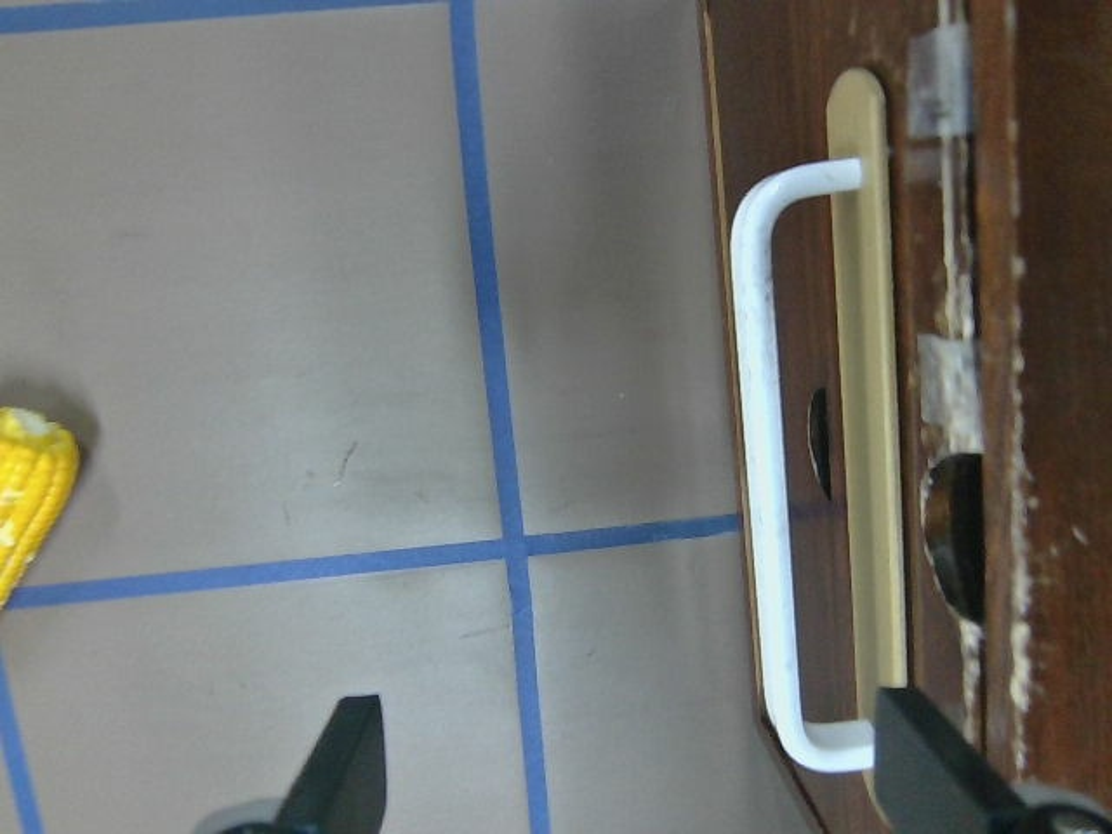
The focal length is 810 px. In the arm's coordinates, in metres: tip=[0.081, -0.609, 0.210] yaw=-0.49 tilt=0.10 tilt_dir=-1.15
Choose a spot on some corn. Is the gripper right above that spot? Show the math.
Corn: pixel (37, 447)
Going straight down, the gripper lands at: (555, 466)
Gap right in the image ≈ -0.208 m
Gap up in the image ≈ 0.024 m
Image right, in the arm's axes = (cos(yaw), sin(yaw)) = (cos(-0.49), sin(-0.49)) = (0.882, -0.471)
Image up, in the arm's axes = (-sin(yaw), cos(yaw)) = (0.471, 0.882)
Move = gap right · image right + gap up · image up = -0.208 · (0.882, -0.471) + 0.024 · (0.471, 0.882) = (-0.172, 0.119) m
New position = tip + move = (0.081, -0.609) + (-0.172, 0.119) = (-0.091, -0.490) m
Length of the move = √((-0.172)² + 0.119²) = 0.209 m
Lined up (within 0.02 m)? 0.209 ≥ 0.02, so no
